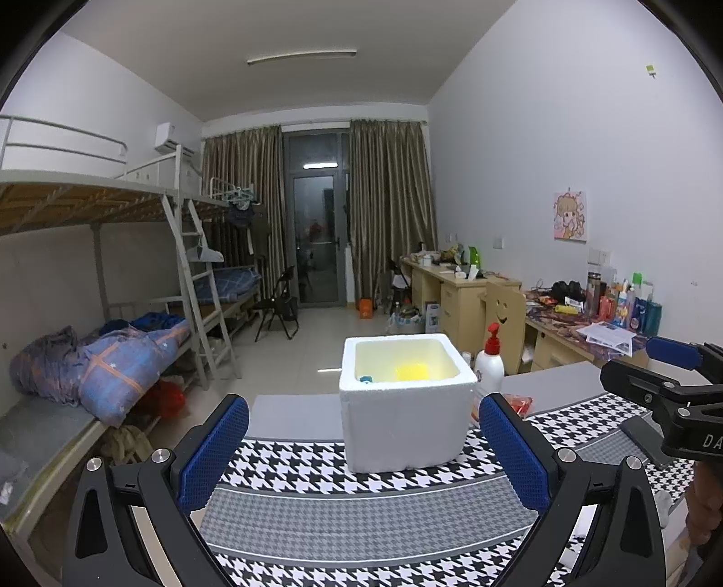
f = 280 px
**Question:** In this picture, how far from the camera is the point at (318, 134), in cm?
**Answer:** approximately 359.1 cm

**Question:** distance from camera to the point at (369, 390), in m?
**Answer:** approximately 0.320 m

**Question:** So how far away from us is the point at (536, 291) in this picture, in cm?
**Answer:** approximately 146.4 cm

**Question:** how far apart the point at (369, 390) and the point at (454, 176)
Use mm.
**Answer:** approximately 3250 mm

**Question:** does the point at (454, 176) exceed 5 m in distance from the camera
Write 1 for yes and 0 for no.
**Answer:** 0

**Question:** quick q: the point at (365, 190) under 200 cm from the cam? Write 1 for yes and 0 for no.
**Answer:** 0

